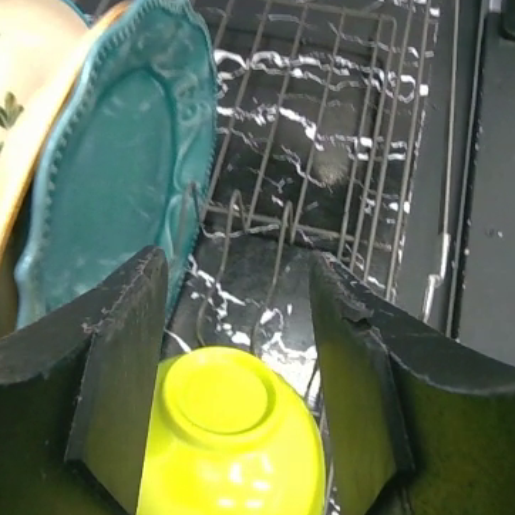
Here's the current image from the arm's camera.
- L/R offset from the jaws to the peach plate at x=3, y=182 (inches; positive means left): 3
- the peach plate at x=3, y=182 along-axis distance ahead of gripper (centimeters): 4
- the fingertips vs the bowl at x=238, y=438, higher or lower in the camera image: higher
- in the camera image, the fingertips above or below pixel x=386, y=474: above
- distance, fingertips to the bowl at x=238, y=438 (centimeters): 10
